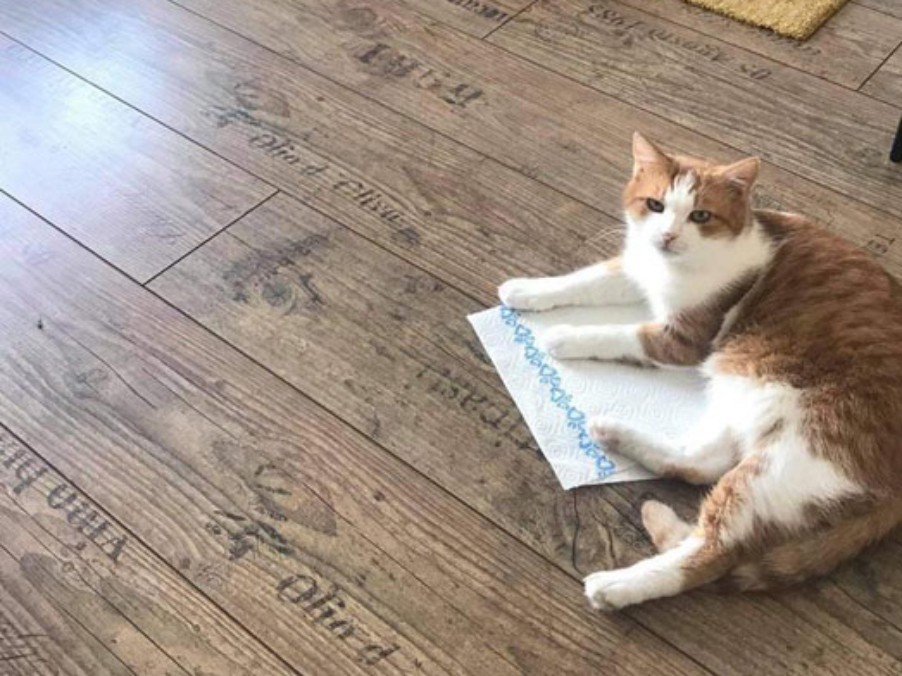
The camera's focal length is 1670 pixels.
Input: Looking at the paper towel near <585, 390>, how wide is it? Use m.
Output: 0.23
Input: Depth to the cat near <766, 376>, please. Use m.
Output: 1.47
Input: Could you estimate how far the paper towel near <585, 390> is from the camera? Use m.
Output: 1.56
